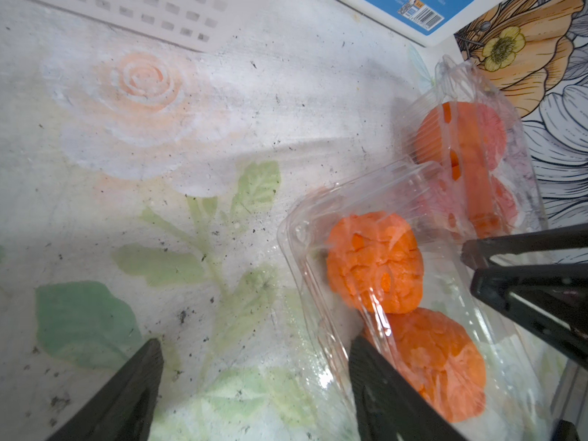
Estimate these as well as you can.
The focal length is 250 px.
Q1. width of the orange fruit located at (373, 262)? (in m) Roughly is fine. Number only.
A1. 0.06

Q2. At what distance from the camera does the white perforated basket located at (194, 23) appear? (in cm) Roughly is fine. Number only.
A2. 14

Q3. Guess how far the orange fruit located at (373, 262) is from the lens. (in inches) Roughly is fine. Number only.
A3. 6

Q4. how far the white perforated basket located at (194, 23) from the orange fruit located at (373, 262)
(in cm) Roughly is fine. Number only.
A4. 17

